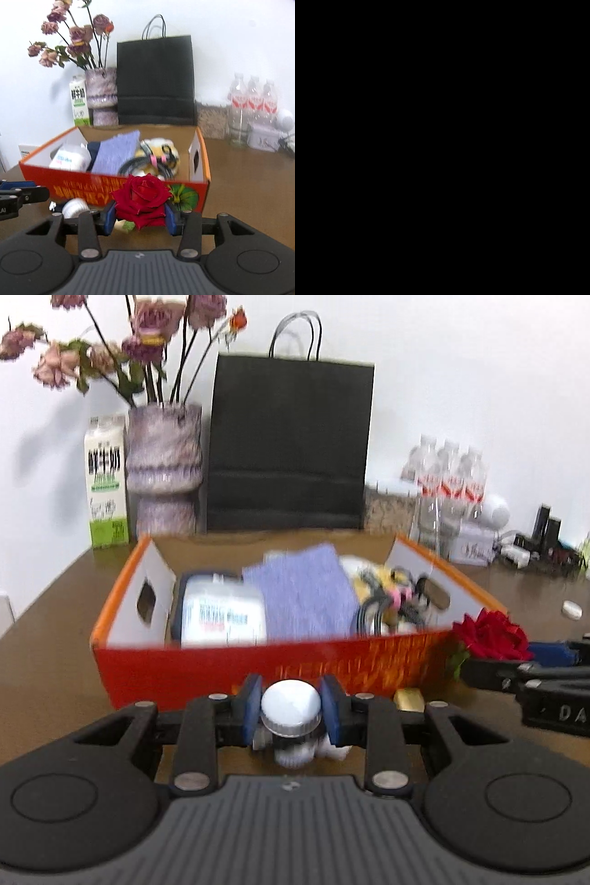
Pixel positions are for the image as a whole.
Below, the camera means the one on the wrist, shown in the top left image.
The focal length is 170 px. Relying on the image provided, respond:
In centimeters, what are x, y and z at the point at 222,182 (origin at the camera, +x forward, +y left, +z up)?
(30.2, -14.6, -6.6)

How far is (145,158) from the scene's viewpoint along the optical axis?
0.28 meters

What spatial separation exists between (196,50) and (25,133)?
3.826ft

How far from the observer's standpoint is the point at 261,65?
453 millimetres

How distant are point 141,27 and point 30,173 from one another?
0.61 m

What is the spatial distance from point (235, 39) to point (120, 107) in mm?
492

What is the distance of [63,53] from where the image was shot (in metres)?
0.52

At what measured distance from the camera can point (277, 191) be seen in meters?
0.26

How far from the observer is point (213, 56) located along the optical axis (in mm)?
505

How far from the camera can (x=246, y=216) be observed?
0.21 meters

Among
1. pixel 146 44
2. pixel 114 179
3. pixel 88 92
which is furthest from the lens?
pixel 88 92

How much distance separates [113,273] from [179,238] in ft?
0.58

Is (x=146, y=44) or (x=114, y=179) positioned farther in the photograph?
(x=146, y=44)

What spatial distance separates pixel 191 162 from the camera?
1.159ft

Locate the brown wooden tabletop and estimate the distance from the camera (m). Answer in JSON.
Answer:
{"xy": [253, 181], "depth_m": 0.295}

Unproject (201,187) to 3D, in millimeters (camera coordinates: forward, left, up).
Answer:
(192, -65, -47)

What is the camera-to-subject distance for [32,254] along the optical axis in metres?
0.04

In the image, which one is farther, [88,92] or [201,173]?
[88,92]
